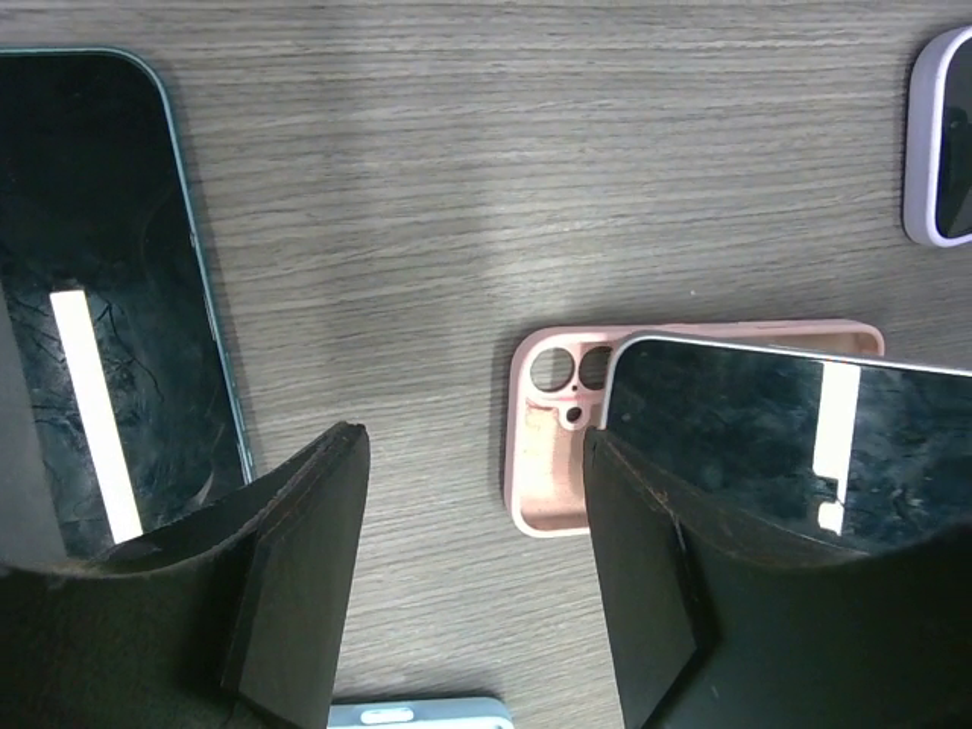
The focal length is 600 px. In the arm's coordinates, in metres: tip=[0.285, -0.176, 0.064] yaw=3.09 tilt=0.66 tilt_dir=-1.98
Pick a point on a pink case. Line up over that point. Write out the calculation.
Pink case: pixel (544, 444)
Where the gripper would land: (434, 384)
Error right in the image ≈ 0.037 m
Error up in the image ≈ -0.024 m
Image right, in the arm's axes = (cos(yaw), sin(yaw)) = (cos(3.09), sin(3.09)) = (-0.999, 0.052)
Image up, in the arm's axes = (-sin(yaw), cos(yaw)) = (-0.052, -0.999)
Move = error right × image right + error up × image up = 0.037 × (-0.999, 0.052) + (-0.024) × (-0.052, -0.999) = (-0.036, 0.026) m
Goal = tip + move = (0.285, -0.176) + (-0.036, 0.026) = (0.249, -0.150) m
Distance to move = √((-0.036)² + 0.026²) = 0.044 m
Lined up before the move (within 0.02 m)? 0.044 ≥ 0.02, so no
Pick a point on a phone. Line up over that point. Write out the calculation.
Phone: pixel (119, 406)
Where the gripper would land: (434, 384)
Error right in the image ≈ -0.091 m
Error up in the image ≈ 0.003 m
Image right, in the arm's axes = (cos(yaw), sin(yaw)) = (cos(3.09), sin(3.09)) = (-0.999, 0.052)
Image up, in the arm's axes = (-sin(yaw), cos(yaw)) = (-0.052, -0.999)
Move = error right × image right + error up × image up = -0.091 × (-0.999, 0.052) + 0.003 × (-0.052, -0.999) = (0.091, -0.008) m
Goal = tip + move = (0.285, -0.176) + (0.091, -0.008) = (0.376, -0.184) m
Distance to move = √(0.091² + (-0.008)²) = 0.091 m
Lined up before the move (within 0.02 m)? 0.091 ≥ 0.02, so no
